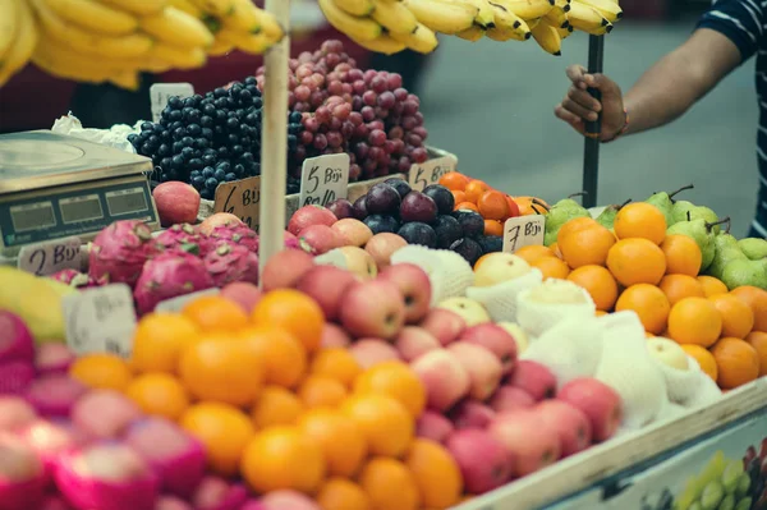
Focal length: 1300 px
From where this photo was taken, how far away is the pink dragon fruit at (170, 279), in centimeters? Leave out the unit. 137.7
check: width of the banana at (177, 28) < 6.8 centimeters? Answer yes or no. Yes
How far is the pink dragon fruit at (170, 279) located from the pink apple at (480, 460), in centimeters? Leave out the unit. 39.4
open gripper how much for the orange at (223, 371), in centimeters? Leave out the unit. 7.4
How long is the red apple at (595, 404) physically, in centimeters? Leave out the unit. 6.7
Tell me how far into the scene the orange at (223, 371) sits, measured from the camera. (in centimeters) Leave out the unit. 113.4
